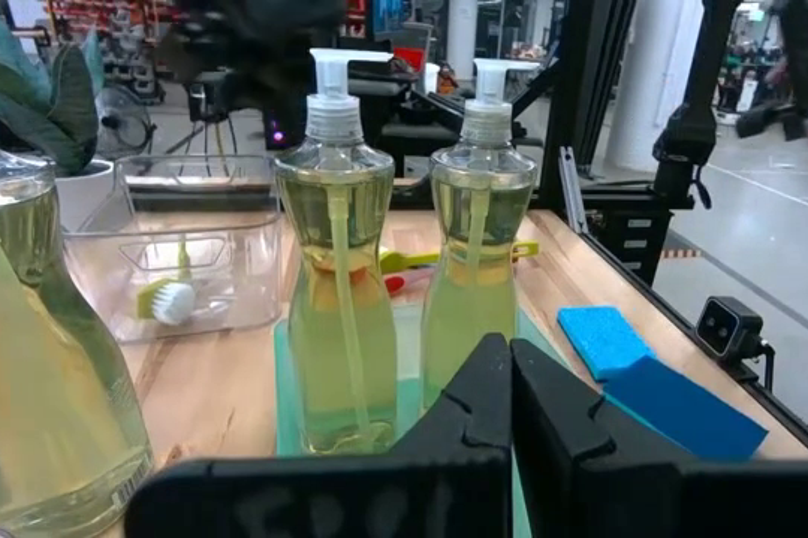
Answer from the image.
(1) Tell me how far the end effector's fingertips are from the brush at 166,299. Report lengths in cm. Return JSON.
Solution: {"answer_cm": 41.3}
